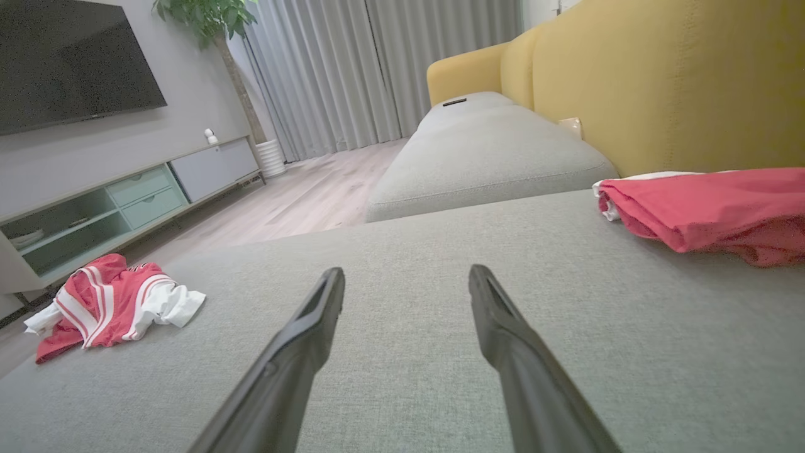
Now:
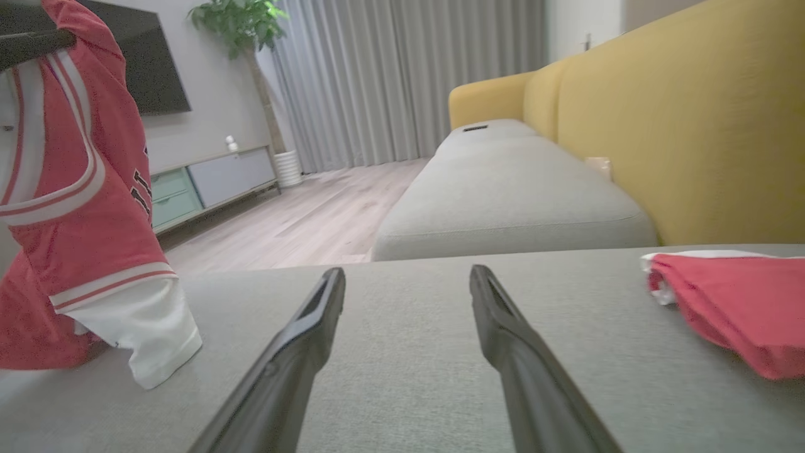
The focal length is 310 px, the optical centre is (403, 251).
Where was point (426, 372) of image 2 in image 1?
[417, 286]
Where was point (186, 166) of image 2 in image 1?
[168, 162]
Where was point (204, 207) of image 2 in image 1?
[190, 202]
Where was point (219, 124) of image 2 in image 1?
[197, 118]
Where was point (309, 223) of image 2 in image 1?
[298, 209]
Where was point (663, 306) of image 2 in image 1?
[611, 221]
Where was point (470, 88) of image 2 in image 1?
[447, 63]
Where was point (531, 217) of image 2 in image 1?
[507, 174]
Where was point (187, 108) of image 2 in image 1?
[162, 103]
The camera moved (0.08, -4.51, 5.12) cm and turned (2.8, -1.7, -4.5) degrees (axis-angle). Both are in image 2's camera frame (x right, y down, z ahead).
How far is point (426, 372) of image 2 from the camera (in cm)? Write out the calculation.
Match in image 1: (417, 286)
Lens distortion: small
With the camera's turn undone = (417, 286) rotated by (-2.8, 1.7, 4.5) degrees = (423, 303)
Parallax in y = 303 − 372 = -69 px
Pixels from centre = 303 − 251 = 52 px
Depth = (focal length × move down − pixels from centre × move ahead) / parallax = (310 × (-4.51) − 52 × 5.12) / (-69) = (-1398.1 − 266.24) / (-69) = -1664.34 / (-69) = 24.1 cm
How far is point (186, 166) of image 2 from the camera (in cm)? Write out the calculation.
Match in image 1: (168, 162)
Lens distortion: small
With the camera's turn undone = (168, 162) rotated by (-2.8, 1.7, 4.5) degrees = (192, 163)
Parallax in x = 192 − 186 = 6 px, too small to triangulate
Estimated depth ≈ 218.8 cm
